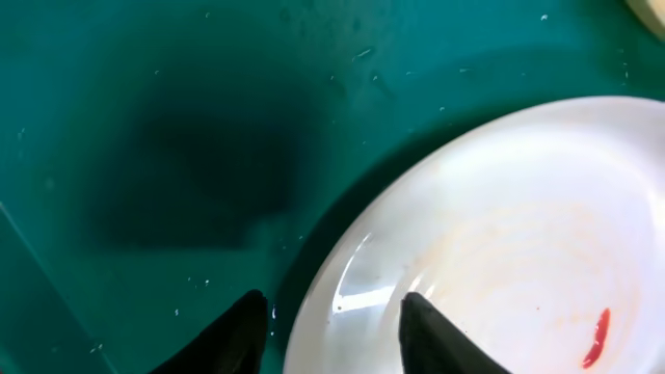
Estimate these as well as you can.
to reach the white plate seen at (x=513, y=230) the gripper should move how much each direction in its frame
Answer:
It needs 0.065 meters to the right, 0.006 meters up and 0.030 meters forward.
